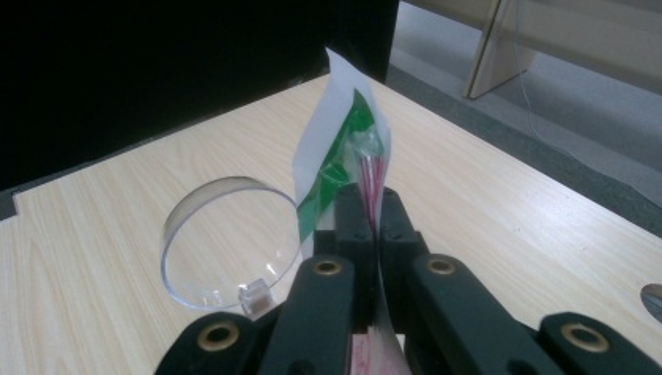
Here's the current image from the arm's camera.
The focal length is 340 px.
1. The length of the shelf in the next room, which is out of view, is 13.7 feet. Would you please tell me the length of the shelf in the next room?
13.7 feet
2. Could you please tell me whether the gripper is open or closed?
Closed on a packet
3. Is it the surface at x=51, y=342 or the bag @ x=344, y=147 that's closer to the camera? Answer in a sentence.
In the depth comparison of the surface at x=51, y=342 and the bag @ x=344, y=147, the closer one is the bag @ x=344, y=147.
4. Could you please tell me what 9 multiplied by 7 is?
63
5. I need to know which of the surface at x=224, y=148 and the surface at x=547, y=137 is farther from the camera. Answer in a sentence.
Looking at the surface at x=224, y=148 and the surface at x=547, y=137, the one further back is the surface at x=547, y=137.
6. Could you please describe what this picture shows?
A dark gripper holds a white and green packet with some pink-red markings above a light wood-grain table, with a clear plastic ring-shaped object lying nearby.
